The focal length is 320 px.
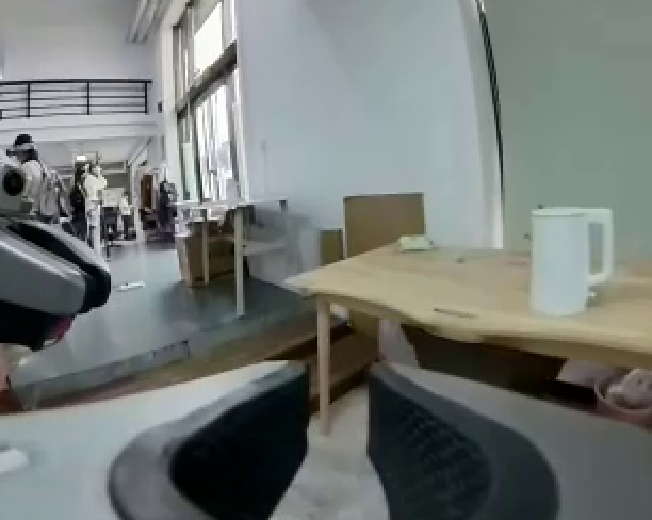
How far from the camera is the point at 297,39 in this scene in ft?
6.900

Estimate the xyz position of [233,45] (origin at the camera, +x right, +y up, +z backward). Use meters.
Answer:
(-1.175, 2.594, -3.325)

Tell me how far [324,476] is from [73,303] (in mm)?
1381

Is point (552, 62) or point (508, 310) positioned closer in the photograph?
point (508, 310)

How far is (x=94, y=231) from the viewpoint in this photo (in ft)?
13.003

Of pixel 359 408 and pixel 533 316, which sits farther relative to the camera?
pixel 359 408

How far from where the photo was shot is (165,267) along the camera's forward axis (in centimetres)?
366.2

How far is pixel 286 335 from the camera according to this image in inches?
79.80

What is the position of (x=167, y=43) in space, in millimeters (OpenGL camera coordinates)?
(-3261, 4215, -5159)

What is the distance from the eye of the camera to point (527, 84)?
1248 mm

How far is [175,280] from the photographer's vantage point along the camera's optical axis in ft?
10.116

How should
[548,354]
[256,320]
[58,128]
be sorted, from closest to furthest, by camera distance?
1. [548,354]
2. [256,320]
3. [58,128]

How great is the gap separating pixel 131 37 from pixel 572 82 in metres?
7.842

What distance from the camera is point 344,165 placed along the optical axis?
2.073 m

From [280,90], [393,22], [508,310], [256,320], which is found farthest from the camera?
[280,90]

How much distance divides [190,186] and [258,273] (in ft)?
11.332

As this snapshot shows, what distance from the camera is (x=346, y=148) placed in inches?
79.31

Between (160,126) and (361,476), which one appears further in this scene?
(160,126)

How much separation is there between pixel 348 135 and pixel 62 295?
2018mm

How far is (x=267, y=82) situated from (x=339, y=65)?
948mm

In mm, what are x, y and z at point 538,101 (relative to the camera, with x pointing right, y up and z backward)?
(1025, 729, -1241)

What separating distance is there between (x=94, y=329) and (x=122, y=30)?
267.44 inches

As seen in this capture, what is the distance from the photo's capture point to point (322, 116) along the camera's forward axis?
2102 mm
